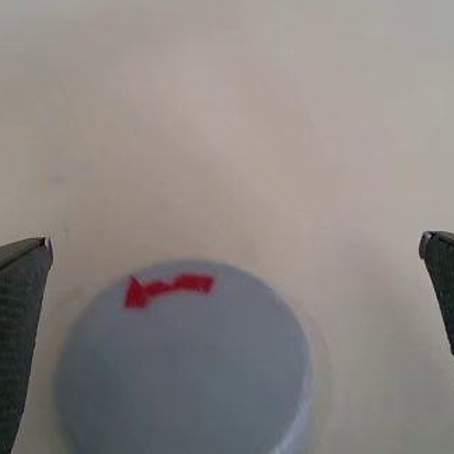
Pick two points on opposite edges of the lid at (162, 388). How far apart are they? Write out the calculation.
Actual span: about 4.7 cm
Endpoints: (53, 388), (311, 388)
Span in the image = 311 - 53 = 258 px
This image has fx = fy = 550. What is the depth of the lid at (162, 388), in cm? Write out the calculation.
Depth = focal length * actual span / span in the image = 550 * 4.7 / 258 = 10.0 cm
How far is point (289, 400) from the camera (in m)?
0.097
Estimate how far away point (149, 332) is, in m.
0.110
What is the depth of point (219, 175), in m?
0.150
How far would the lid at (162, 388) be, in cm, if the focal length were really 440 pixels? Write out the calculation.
Depth = focal length * actual span / span in the image = 440 * 4.7 / 258 = 8.0 cm
